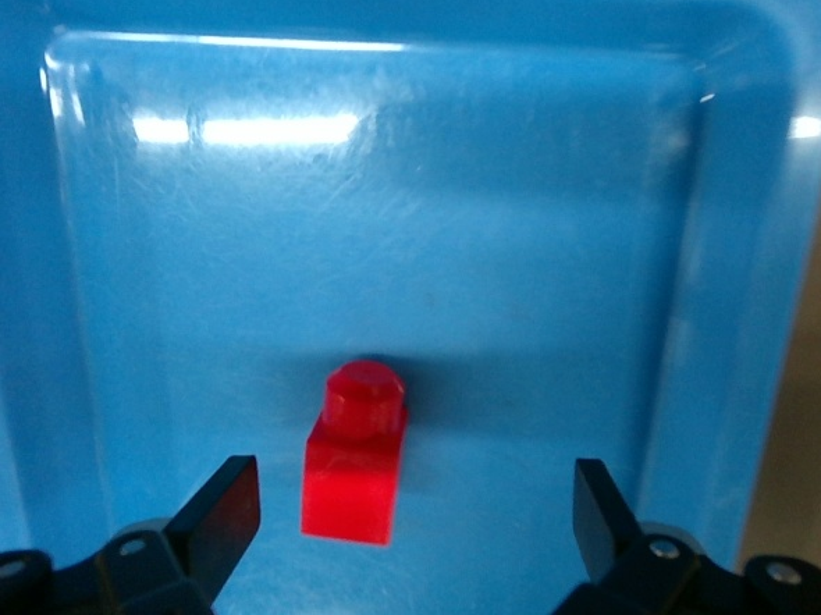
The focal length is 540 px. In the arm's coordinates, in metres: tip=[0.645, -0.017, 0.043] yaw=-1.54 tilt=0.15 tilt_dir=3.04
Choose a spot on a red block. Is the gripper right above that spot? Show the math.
Red block: pixel (354, 444)
Going straight down, the gripper lands at: (424, 422)
Error right in the picture ≈ -0.022 m
Error up in the picture ≈ 0.008 m, after correcting for the viewing angle (in raw pixels, the point is below the landing spot)
Picture right, in the arm's axes = (cos(yaw), sin(yaw)) = (cos(-1.54), sin(-1.54)) = (0.031, -1.000)
Picture up, in the arm's axes = (-sin(yaw), cos(yaw)) = (1.000, 0.031)
Move = error right * picture right + error up * picture up = -0.022 * (0.031, -1.000) + 0.008 * (1.000, 0.031) = (0.007, 0.022) m
Goal = tip + move = (0.645, -0.017) + (0.007, 0.022) = (0.652, 0.005) m
Length of the move = sqrt(0.007^2 + 0.022^2) = 0.023 m
Lined up (within 0.02 m)? 0.023 >= 0.02, so no
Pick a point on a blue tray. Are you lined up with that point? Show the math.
Blue tray: pixel (518, 176)
Going straight down, the gripper lands at: (424, 422)
Error right in the picture ≈ 0.034 m
Error up in the picture ≈ 0.092 m
Picture right, in the arm's axes = (cos(yaw), sin(yaw)) = (cos(-1.54), sin(-1.54)) = (0.031, -1.000)
Picture up, in the arm's axes = (-sin(yaw), cos(yaw)) = (1.000, 0.031)
Move = error right * picture right + error up * picture up = 0.034 * (0.031, -1.000) + 0.092 * (1.000, 0.031) = (0.093, -0.031) m
Goal = tip + move = (0.645, -0.017) + (0.093, -0.031) = (0.738, -0.048) m
Length of the move = sqrt(0.093^2 + (-0.031)^2) = 0.098 m
Lined up (within 0.02 m)? 0.098 >= 0.02, so no
